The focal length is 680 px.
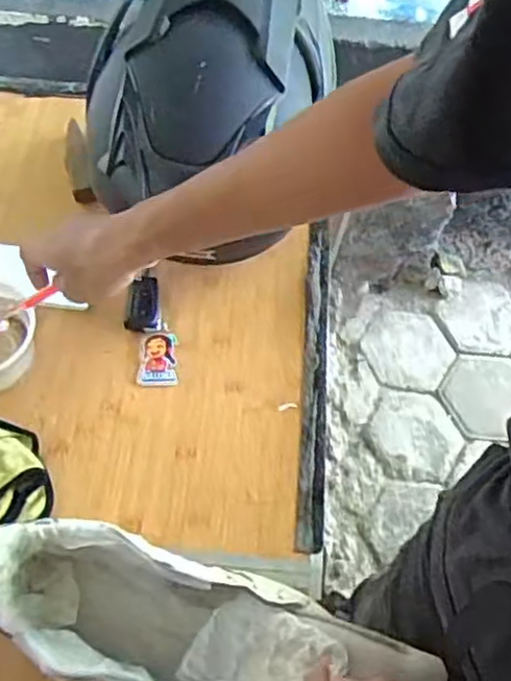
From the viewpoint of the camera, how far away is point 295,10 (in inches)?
24.04

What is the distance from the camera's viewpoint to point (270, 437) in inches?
26.36

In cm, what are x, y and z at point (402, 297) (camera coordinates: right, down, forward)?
(34.7, -10.3, 161.1)

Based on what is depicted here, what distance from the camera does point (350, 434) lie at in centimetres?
143.7

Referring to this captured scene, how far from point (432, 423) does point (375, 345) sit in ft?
0.728

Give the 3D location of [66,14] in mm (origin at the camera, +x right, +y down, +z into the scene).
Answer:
(-314, -543, 1100)

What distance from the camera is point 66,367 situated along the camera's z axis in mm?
710

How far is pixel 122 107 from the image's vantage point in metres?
0.585

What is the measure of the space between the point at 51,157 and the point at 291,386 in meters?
0.411

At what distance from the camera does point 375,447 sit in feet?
4.672

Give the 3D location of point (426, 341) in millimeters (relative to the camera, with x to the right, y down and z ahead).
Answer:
(392, 1, 1569)

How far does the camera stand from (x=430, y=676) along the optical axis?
501 millimetres

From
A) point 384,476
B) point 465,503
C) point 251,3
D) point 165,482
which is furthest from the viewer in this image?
point 384,476

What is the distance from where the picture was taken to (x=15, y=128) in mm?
856

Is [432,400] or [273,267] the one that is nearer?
[273,267]

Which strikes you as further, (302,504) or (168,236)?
(302,504)

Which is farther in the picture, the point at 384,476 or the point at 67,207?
the point at 384,476

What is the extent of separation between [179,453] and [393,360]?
3.189 ft

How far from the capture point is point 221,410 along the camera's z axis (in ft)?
2.251

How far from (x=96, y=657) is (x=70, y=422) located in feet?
0.802

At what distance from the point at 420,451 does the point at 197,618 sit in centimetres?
94.5

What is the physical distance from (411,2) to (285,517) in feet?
3.318

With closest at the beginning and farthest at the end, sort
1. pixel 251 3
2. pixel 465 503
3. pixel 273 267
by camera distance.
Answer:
pixel 465 503 → pixel 251 3 → pixel 273 267
